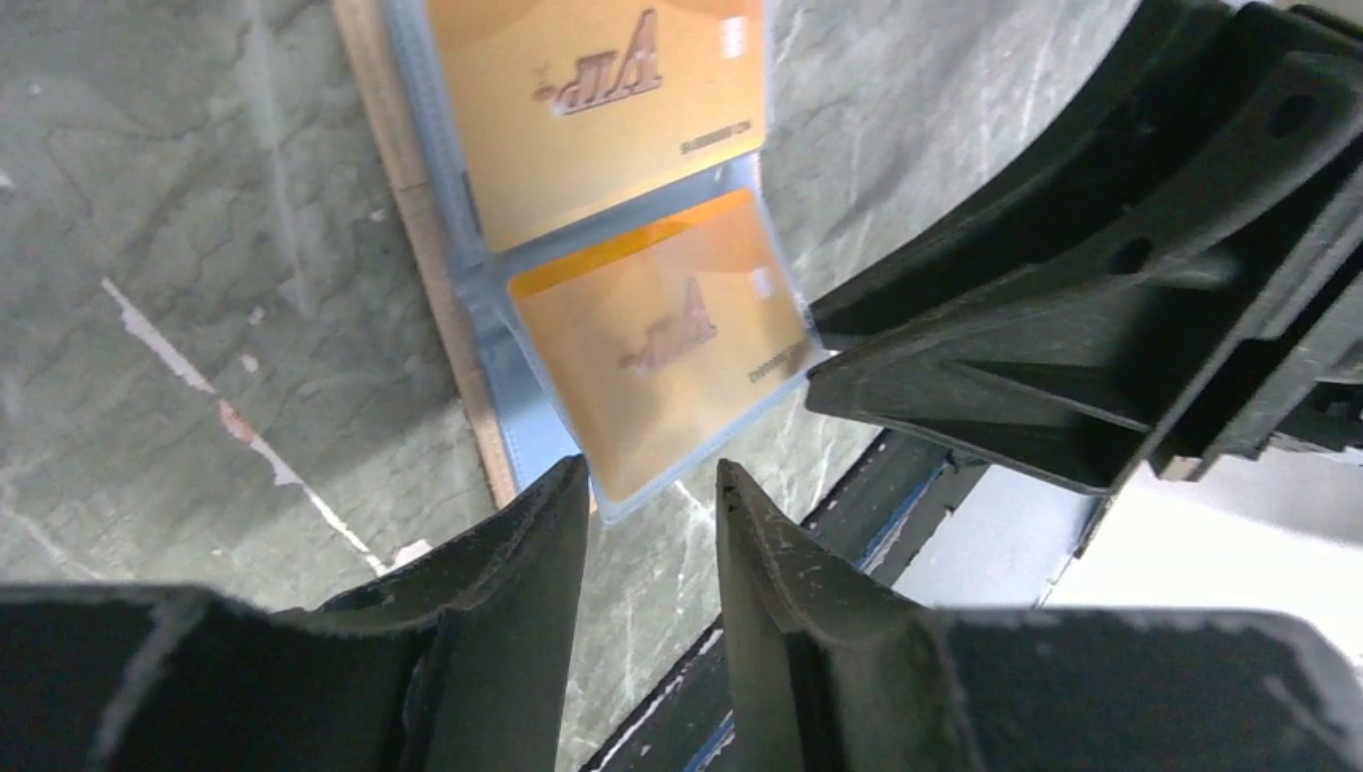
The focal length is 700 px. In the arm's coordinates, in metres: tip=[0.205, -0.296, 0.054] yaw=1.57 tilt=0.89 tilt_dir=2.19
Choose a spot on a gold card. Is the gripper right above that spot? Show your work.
Gold card: at (608, 89)
Where the gripper would land: (616, 452)
Offset right in the image ≈ 0.013 m
Offset up in the image ≈ 0.075 m
Image right, in the arm's axes = (cos(yaw), sin(yaw)) = (cos(1.57), sin(1.57)) = (0.001, 1.000)
Image up, in the arm's axes = (-sin(yaw), cos(yaw)) = (-1.000, 0.001)
Move = offset right × image right + offset up × image up = 0.013 × (0.001, 1.000) + 0.075 × (-1.000, 0.001) = (-0.075, 0.013) m
Target = tip + move = (0.205, -0.296) + (-0.075, 0.013) = (0.130, -0.283) m
Length of the move = √((-0.075)² + 0.013²) = 0.076 m
Lined up (within 0.02 m)? 0.076 ≥ 0.02, so no
